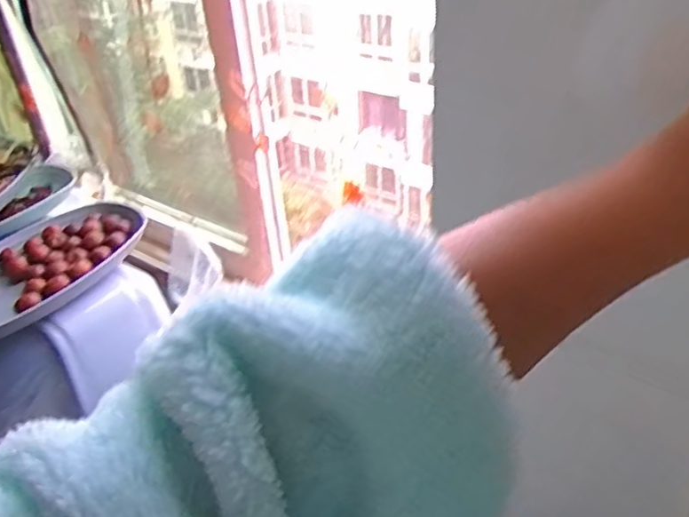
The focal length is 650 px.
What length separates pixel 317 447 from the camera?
0.242 metres

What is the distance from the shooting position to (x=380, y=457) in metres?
0.241

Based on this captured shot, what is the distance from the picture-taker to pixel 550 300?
283 millimetres

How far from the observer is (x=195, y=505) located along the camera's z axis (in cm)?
22.3

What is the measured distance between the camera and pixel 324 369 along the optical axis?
23.0 cm

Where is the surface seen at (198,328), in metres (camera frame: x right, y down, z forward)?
(-0.056, 0.027, 0.243)

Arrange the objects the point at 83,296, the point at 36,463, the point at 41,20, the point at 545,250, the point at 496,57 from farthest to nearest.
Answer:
the point at 41,20 > the point at 83,296 > the point at 496,57 > the point at 545,250 > the point at 36,463

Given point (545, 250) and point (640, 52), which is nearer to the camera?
point (545, 250)

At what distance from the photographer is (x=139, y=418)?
9.17 inches

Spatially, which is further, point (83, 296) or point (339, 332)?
point (83, 296)

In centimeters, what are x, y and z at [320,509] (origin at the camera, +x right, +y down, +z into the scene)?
(-0.9, 9.6, 24.8)

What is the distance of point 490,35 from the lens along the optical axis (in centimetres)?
48.1

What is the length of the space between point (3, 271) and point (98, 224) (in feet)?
0.433

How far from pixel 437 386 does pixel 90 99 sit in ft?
3.183

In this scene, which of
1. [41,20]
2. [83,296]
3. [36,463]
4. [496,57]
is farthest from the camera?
[41,20]

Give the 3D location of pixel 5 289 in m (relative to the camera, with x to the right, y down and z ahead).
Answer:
(-0.419, 0.038, 0.774)

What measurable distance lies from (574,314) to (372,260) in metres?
0.103

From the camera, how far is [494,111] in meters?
0.516

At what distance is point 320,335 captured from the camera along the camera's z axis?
9.01 inches

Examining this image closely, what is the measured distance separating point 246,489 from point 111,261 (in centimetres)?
62.4

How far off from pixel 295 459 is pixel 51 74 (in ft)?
3.335

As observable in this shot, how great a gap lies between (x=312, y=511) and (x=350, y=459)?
1.02 inches

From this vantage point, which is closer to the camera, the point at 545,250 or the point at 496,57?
the point at 545,250
